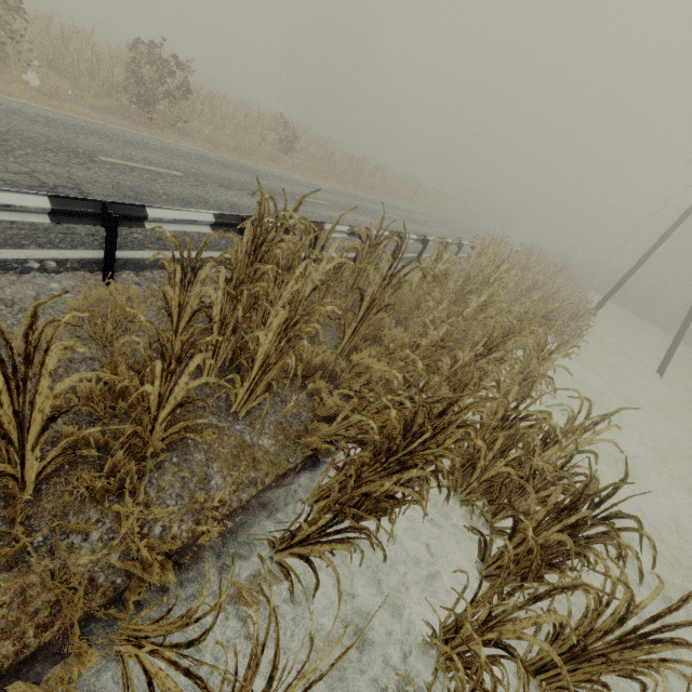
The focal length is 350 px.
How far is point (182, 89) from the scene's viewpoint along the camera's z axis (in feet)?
40.1

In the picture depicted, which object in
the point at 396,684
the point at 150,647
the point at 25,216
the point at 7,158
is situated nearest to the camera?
the point at 150,647

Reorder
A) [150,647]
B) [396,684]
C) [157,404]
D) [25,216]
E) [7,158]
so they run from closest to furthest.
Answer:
1. [150,647]
2. [157,404]
3. [396,684]
4. [25,216]
5. [7,158]

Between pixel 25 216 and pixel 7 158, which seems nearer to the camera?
pixel 25 216

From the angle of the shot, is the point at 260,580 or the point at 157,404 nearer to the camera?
the point at 157,404

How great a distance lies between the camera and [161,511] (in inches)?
94.8

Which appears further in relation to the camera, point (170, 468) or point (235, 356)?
point (235, 356)

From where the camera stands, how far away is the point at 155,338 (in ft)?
13.0

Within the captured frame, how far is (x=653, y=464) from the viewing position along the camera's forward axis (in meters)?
8.47

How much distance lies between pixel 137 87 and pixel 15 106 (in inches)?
237

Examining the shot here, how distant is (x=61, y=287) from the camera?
3.95 meters

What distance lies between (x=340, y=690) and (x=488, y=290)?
888cm

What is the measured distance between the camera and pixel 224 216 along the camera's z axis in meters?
5.41

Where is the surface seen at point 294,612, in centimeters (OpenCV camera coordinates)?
(-42, 218, 282)

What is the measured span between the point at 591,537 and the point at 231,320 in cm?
365

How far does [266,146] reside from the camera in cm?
1642

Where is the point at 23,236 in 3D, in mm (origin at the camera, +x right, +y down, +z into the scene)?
(-3862, -1313, 4141)

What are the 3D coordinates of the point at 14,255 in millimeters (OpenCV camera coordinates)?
(-3689, -1005, 3852)

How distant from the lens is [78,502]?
2396 millimetres
